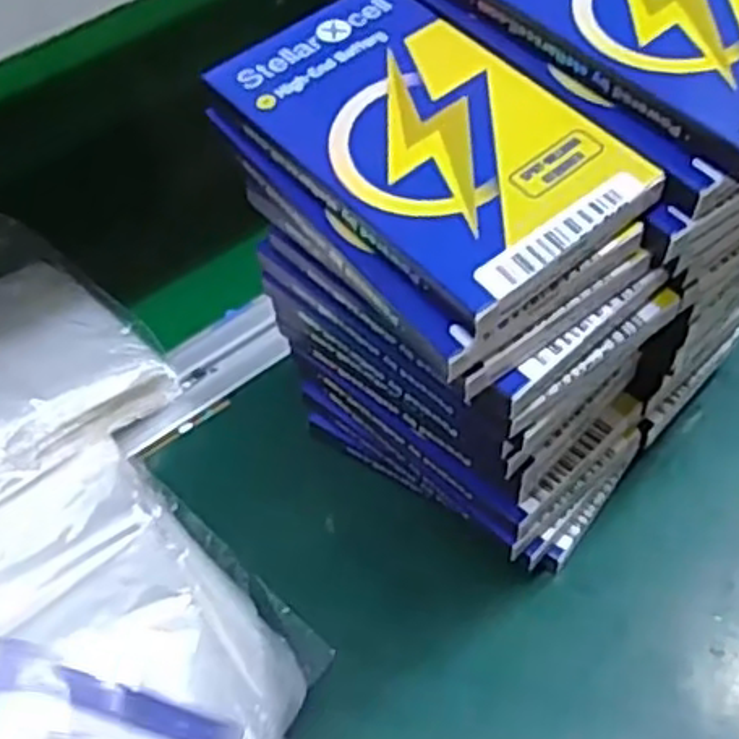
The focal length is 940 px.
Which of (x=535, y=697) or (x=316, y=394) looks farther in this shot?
(x=316, y=394)

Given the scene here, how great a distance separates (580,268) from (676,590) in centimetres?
17.1

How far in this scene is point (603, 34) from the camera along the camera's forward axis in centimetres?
29.8

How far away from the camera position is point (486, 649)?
14.63 inches

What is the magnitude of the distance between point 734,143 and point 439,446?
0.528 feet

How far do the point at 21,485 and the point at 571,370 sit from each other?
0.827ft

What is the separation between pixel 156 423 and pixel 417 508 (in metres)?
0.133

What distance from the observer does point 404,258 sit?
0.900ft

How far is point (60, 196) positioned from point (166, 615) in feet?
1.208

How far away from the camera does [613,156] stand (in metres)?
0.281

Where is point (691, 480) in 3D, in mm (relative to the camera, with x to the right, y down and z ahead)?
(144, 50, 409)

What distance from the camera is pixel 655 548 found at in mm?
392

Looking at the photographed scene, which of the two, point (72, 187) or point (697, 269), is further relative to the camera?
point (72, 187)

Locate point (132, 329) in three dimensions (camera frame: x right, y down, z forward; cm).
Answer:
(-11.5, -1.9, 46.5)

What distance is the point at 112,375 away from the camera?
436 mm

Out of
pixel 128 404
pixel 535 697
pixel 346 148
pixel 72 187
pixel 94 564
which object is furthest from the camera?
pixel 72 187

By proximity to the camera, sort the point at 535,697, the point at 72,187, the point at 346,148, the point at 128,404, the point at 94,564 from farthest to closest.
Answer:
the point at 72,187, the point at 128,404, the point at 94,564, the point at 535,697, the point at 346,148

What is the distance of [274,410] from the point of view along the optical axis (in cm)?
46.2

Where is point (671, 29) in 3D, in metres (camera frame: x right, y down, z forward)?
(0.096, -0.107, 0.295)

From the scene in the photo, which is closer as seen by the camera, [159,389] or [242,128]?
[242,128]

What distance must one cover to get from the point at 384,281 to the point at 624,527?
18.3 cm

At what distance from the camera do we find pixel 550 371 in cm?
29.3

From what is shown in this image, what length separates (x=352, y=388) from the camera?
39.4 cm
